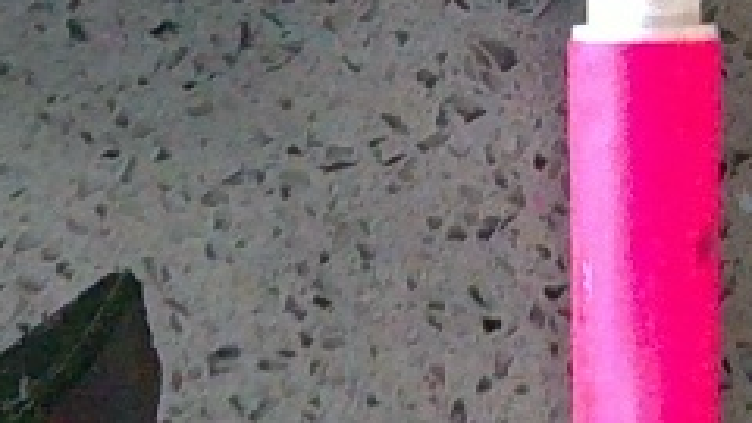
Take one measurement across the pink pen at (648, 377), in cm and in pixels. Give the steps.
Actual span ≈ 1.5 cm
Edge pixels: (574, 377), (719, 377)
Apparent span = 719 - 574 = 145 px
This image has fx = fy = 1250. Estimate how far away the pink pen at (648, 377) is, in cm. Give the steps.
Distance from the camera = focal length * actual span / apparent span = 1250 * 1.5 / 145 = 12.9 cm
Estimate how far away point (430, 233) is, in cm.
13.9
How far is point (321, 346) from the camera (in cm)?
14.0
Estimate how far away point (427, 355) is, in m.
0.14
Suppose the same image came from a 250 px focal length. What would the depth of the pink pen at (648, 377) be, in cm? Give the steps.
Distance from the camera = focal length * actual span / apparent span = 250 * 1.5 / 145 = 2.6 cm
